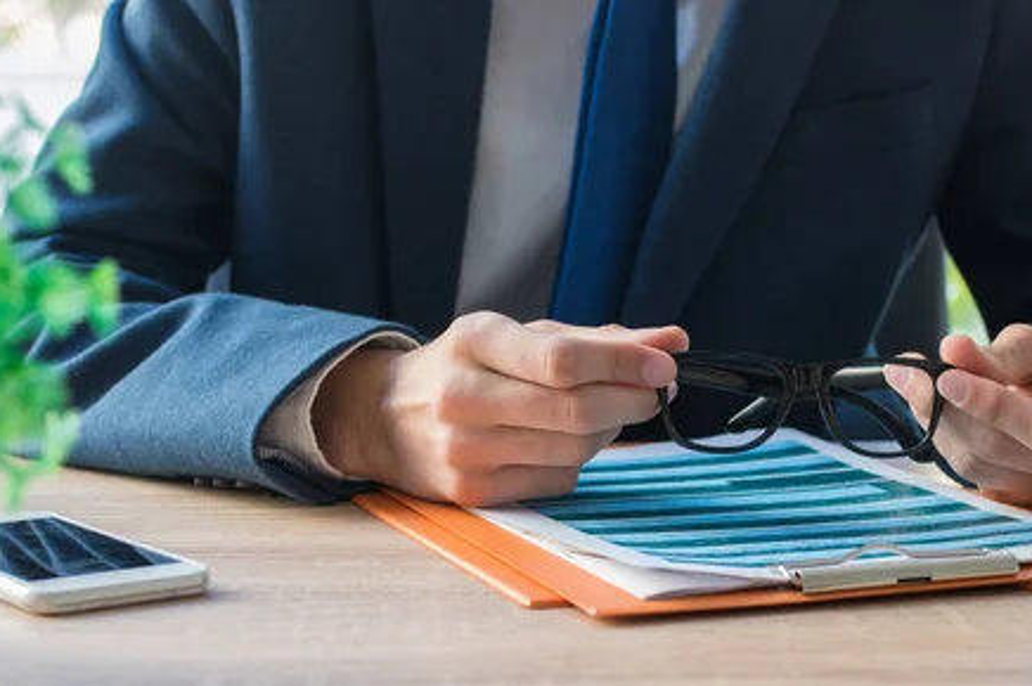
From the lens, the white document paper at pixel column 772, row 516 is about 117.9 cm away.
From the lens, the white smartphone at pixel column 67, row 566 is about 106.1 cm away.
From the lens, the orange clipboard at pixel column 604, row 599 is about 103.7 cm away.
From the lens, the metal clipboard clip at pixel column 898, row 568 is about 107.1 cm away.
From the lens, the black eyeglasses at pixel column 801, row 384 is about 120.5 cm away.
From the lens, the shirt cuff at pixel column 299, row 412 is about 121.7 cm away.
